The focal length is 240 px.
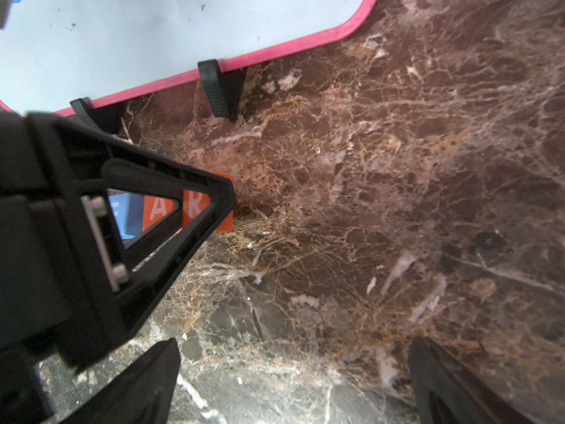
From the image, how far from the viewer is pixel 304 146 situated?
14.8cm

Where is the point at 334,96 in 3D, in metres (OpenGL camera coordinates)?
(0.032, 0.066, -0.147)

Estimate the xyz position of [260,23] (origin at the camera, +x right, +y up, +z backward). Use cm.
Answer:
(-1.2, 10.0, -13.8)

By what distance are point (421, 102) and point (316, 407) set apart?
156 mm

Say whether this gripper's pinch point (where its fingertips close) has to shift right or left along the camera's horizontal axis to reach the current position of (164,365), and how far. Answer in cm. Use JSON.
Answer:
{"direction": "left", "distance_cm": 4.6}

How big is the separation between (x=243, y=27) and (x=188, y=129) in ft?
0.272

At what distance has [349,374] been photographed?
11.3 centimetres

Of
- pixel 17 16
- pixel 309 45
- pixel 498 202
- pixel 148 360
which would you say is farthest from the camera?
pixel 17 16

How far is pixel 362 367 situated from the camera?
0.111 m

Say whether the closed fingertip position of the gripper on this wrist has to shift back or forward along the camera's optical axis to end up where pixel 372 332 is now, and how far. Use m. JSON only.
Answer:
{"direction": "forward", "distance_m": 0.019}

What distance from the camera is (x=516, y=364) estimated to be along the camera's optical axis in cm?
9.0

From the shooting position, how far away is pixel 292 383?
0.123 m

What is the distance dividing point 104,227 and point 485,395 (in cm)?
12.0

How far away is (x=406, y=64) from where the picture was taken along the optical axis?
5.22 inches

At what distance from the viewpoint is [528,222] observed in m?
0.098

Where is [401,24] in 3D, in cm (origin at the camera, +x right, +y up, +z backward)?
(6.9, 10.2, -13.9)

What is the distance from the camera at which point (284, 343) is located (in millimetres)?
129

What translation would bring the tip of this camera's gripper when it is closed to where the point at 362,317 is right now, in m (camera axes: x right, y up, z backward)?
(0.036, 0.004, -0.022)

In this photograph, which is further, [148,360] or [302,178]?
[302,178]

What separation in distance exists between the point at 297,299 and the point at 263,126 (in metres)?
0.107

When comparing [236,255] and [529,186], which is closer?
[529,186]

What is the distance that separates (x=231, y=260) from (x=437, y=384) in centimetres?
11.7

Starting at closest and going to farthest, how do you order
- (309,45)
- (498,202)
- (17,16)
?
(498,202) < (309,45) < (17,16)

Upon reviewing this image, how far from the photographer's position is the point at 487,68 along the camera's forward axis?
11.6 centimetres

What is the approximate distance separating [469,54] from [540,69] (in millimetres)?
30

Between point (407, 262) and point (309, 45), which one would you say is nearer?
point (407, 262)

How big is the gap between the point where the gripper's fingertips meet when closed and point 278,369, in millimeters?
43
